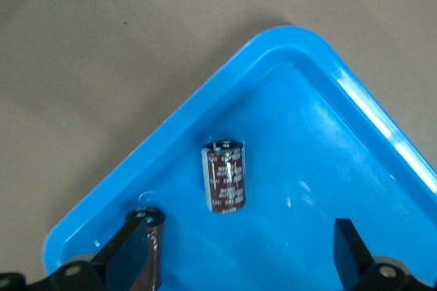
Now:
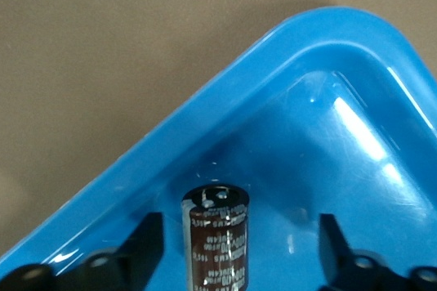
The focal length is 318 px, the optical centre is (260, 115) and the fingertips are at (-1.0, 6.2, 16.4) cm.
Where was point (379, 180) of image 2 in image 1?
[326, 132]
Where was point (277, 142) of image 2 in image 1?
[259, 110]
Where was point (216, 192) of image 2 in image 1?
[222, 144]
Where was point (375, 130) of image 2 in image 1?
[321, 100]
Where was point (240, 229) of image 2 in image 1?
[238, 163]
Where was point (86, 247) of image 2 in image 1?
[147, 179]
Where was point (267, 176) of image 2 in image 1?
[255, 133]
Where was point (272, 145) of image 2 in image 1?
[256, 113]
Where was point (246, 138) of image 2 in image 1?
[239, 108]
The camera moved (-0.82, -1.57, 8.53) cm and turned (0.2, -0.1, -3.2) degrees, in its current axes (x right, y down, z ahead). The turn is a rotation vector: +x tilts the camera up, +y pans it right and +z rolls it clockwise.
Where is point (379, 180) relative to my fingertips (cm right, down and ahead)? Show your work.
Same point in image 1: (326, 132)
Lens distortion: small
Without the rotation = (326, 132) rotated by (-0.2, 0.1, 3.2) degrees = (326, 137)
Disparity in x = 326 − 379 = -53 px
Pixels from centre = 326 − 260 = 66 px
Depth = (focal length × move right − pixels from centre × move ahead) ÷ disparity = (318 × (-0.82) − 66 × 8.53) ÷ (-53) = (-260.76 − 562.98) ÷ (-53) = -823.74 ÷ (-53) = 15.5 cm
Right of the camera = (x − centre x) × depth ÷ focal length = (379 − 260) × 15.5 ÷ 318 = 5.8 cm
Down from the camera = (y − centre y) × depth ÷ focal length = (180 − 115) × 15.5 ÷ 318 = 3.2 cm
From the fingertips = (right, down, depth) − fingertips = (5.8, 3.2, 15.5) − (-1.0, 6.2, 16.4) = (6.8, -3.0, -0.9) cm
Between the fingers? no
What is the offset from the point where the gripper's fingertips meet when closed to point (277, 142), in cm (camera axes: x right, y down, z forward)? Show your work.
Same point in image 1: (259, 110)
Lens distortion: small
Without the rotation = (259, 110) rotated by (-0.2, 0.1, 3.2) degrees = (260, 111)
Disparity in y = 111 − 142 = -31 px
Pixels from centre = 111 − 115 = -4 px
Depth = (focal length × move down − pixels from centre × move ahead) ÷ disparity = (318 × (-1.57) − (-4) × 8.53) ÷ (-31) = (-499.26 − (-34.12)) ÷ (-31) = -465.14 ÷ (-31) = 15.0 cm
Right of the camera = (x − centre x) × depth ÷ focal length = (277 − 260) × 15.0 ÷ 318 = 0.8 cm
Down from the camera = (y − centre y) × depth ÷ focal length = (142 − 115) × 15.0 ÷ 318 = 1.3 cm
From the fingertips = (right, down, depth) − fingertips = (0.8, 1.3, 15.0) − (-1.0, 6.2, 16.4) = (1.8, -4.9, -1.4) cm
Between the fingers? no
